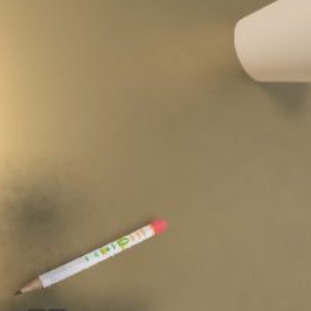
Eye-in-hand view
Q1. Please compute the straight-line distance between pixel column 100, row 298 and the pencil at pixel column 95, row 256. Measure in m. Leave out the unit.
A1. 0.030

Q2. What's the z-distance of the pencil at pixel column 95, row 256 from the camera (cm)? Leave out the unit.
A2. 18.7

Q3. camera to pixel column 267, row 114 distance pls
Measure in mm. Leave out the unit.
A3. 293

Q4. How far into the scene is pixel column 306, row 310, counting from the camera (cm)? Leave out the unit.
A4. 34.8

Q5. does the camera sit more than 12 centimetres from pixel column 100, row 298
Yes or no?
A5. Yes.

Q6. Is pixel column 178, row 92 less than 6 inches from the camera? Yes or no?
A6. No.

